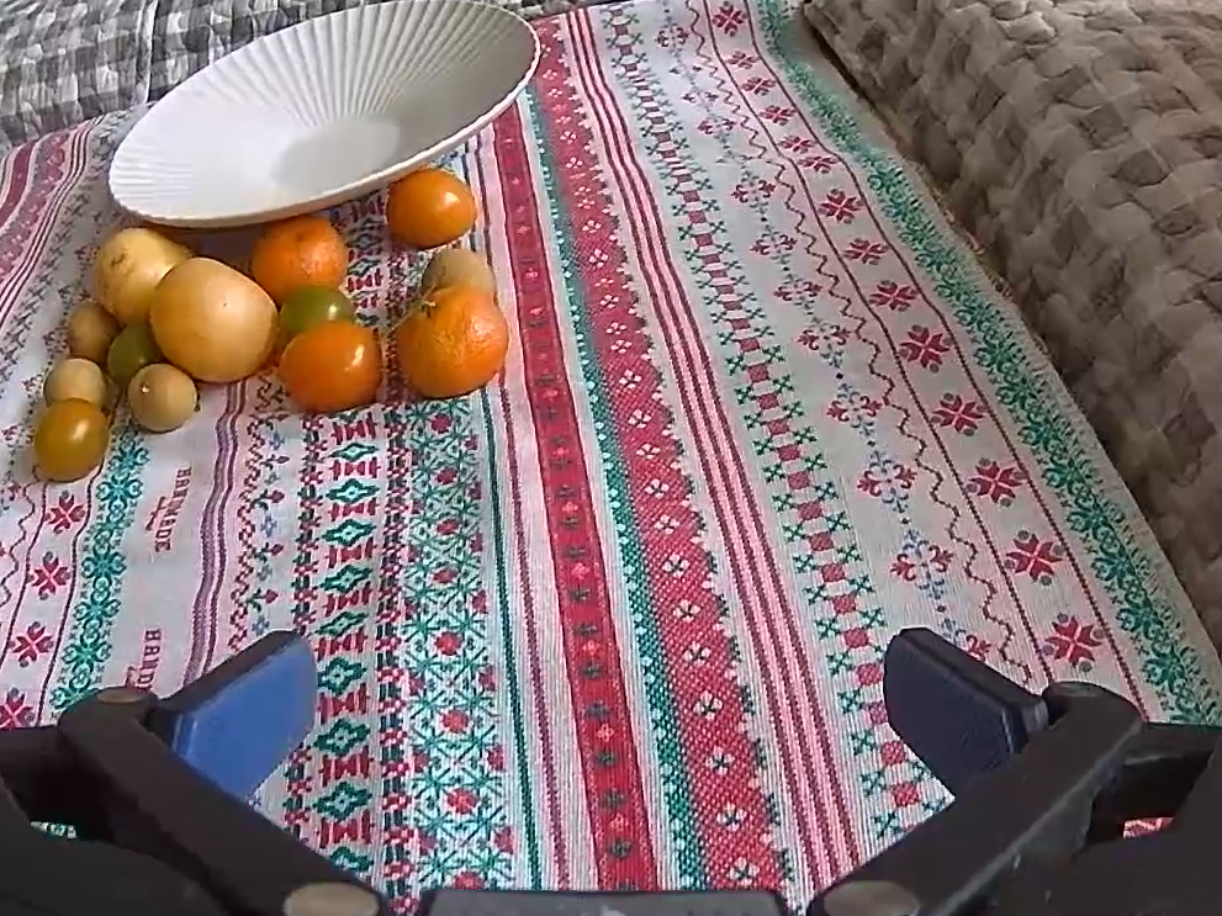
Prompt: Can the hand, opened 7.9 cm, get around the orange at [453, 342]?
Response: yes

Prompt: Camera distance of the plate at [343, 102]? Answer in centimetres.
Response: about 44.5 cm

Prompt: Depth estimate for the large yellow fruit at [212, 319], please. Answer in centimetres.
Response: about 30.4 cm

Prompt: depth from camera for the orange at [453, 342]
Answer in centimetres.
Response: about 29.1 cm

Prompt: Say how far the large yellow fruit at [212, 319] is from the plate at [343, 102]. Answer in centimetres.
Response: about 19.2 cm

